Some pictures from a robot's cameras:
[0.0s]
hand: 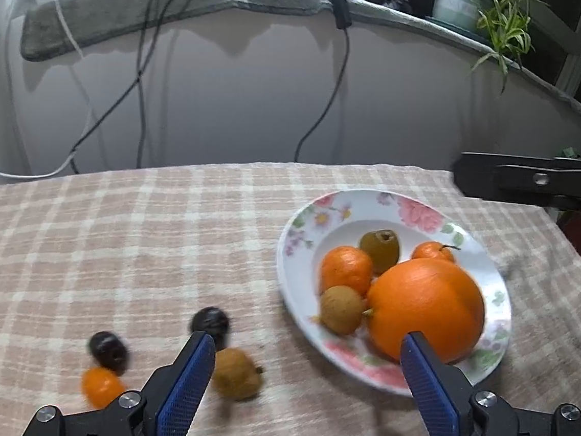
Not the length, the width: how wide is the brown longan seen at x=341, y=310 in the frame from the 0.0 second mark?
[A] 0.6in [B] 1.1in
[B] 1.1in
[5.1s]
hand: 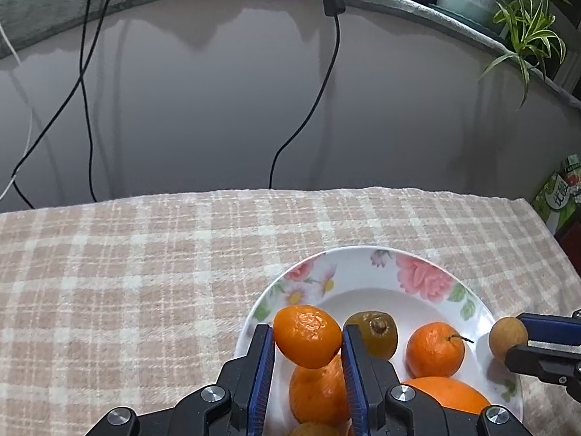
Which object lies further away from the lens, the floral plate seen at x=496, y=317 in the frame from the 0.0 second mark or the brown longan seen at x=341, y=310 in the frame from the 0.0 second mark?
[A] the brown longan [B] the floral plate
[B] the floral plate
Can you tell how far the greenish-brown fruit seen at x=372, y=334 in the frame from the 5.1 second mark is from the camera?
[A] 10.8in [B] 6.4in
[B] 6.4in
